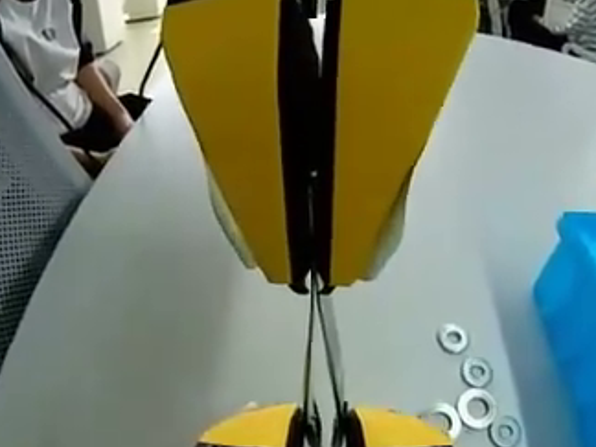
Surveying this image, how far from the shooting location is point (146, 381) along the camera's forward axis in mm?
153

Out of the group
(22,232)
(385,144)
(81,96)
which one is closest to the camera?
(385,144)

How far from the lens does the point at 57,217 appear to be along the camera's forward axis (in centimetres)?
23.5

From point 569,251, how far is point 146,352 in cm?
20.4

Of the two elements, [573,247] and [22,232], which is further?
[22,232]

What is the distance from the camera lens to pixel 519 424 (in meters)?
0.13

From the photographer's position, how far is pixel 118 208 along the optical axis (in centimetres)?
23.7

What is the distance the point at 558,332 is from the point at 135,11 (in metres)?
4.25

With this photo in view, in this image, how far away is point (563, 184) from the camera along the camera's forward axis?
26.3 centimetres

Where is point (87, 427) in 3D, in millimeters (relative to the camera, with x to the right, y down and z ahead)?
(-94, 87, 134)

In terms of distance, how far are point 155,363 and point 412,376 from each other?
11.6 centimetres

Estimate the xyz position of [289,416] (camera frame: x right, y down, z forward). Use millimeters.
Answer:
(-3, 53, 97)

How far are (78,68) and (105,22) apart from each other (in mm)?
2500

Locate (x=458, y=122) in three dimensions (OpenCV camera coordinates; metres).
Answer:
(0.147, -0.094, 0.327)

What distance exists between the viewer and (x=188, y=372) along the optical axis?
15.8 cm

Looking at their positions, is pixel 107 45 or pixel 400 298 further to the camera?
pixel 107 45

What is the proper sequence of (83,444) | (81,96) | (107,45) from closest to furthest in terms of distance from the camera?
(83,444), (81,96), (107,45)

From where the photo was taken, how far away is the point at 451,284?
0.19 meters

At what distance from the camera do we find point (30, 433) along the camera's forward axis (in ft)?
0.42

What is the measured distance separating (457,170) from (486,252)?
0.276ft

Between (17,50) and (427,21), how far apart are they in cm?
77.1

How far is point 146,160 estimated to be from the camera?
277 mm
